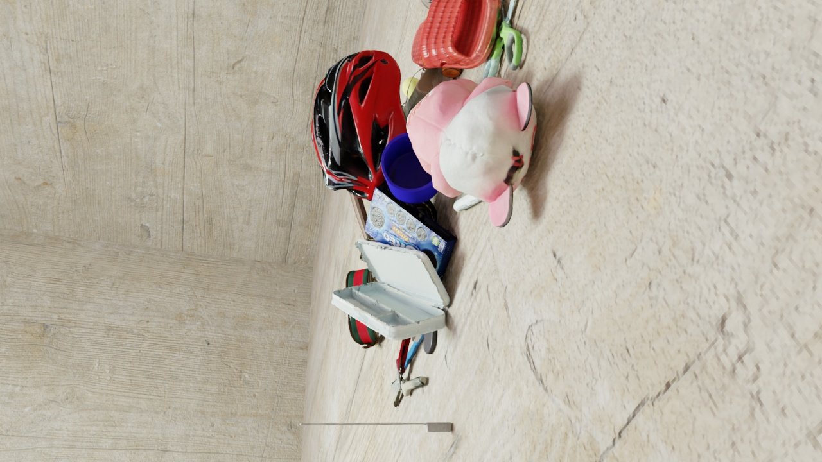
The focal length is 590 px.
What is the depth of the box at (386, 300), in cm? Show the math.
Edge pixels: (331, 295), (449, 296)
Real size: about 16.8 cm
Apparent size = sqrt((449 - 331)^2 + (296 - 295)^2) = 118 px
Distance from the camera = focal length * real size / apparent size = 590 * 16.8 / 118 = 84.0 cm
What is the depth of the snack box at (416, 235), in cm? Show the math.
Edge pixels: (370, 205), (453, 252)
Real size: about 13.8 cm
Apparent size = sqrt((453 - 370)^2 + (252 - 205)^2) = 95 px
Distance from the camera = focal length * real size / apparent size = 590 * 13.8 / 95 = 85.7 cm
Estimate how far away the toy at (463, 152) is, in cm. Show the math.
Edge pixels: (495, 77), (496, 226)
Real size: about 16.0 cm
Apparent size = sqrt((496 - 495)^2 + (226 - 77)^2) = 149 px
Distance from the camera = focal length * real size / apparent size = 590 * 16.0 / 149 = 63.4 cm
